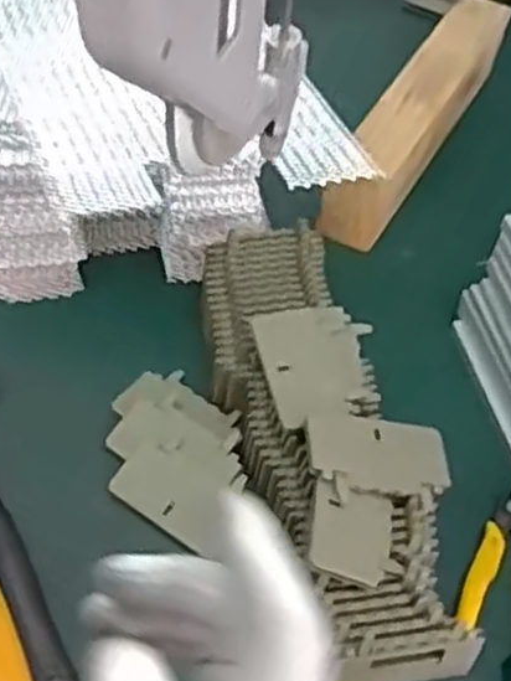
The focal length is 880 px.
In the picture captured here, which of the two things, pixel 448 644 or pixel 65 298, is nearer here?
pixel 448 644

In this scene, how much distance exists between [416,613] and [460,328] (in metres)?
0.26

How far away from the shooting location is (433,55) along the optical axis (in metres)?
0.78

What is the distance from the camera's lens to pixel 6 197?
0.59 meters

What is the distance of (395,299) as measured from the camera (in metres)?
0.70

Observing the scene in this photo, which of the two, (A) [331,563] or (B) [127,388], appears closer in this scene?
(A) [331,563]

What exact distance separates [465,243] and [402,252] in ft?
0.17

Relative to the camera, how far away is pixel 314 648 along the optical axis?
238mm

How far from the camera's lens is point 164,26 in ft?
0.66

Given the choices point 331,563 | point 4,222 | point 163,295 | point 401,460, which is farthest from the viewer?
point 163,295

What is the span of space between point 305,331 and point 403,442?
9.5 cm

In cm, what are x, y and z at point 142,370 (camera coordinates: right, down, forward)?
(-8.0, 2.1, 61.9)

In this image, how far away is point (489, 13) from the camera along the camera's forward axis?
82.8cm

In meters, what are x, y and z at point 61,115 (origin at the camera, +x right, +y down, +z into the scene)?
(-0.118, -0.133, 0.547)

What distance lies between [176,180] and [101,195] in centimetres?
13.4

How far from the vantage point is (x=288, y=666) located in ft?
0.77

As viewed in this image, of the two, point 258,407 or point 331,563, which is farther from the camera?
point 258,407

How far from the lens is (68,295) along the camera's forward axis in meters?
0.66

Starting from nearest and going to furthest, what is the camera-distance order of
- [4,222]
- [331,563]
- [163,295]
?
[331,563] → [4,222] → [163,295]

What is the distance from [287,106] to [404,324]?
1.209 feet

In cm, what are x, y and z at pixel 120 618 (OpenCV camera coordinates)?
(-4.3, 8.9, 26.9)

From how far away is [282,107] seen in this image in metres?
0.34

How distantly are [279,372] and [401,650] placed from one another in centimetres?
18.2
